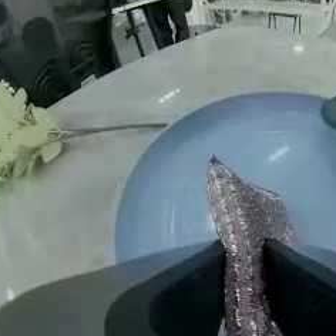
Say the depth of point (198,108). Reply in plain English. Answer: The camera's distance to point (198,108) comes out to 8.6 inches.
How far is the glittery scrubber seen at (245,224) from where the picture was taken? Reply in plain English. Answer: The scene depth at the glittery scrubber seen at (245,224) is 3.8 inches.
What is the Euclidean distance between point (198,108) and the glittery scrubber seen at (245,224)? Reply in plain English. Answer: Measured point to point, point (198,108) and the glittery scrubber seen at (245,224) are 5.9 inches apart.
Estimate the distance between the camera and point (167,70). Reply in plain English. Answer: Along the camera's viewing axis, point (167,70) is 15.1 inches out.
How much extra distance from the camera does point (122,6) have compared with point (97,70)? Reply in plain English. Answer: The difference in camera distance, point (122,6) minus point (97,70), is 18.8 inches.
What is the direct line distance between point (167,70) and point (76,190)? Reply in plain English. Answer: Between point (167,70) and point (76,190), the distance is 10.3 inches.
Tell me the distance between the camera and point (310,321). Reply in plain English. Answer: From the look of it, point (310,321) is 2.4 inches from the camera.
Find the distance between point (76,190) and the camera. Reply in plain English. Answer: Relative to the camera, point (76,190) sits at a depth of 9.7 inches.
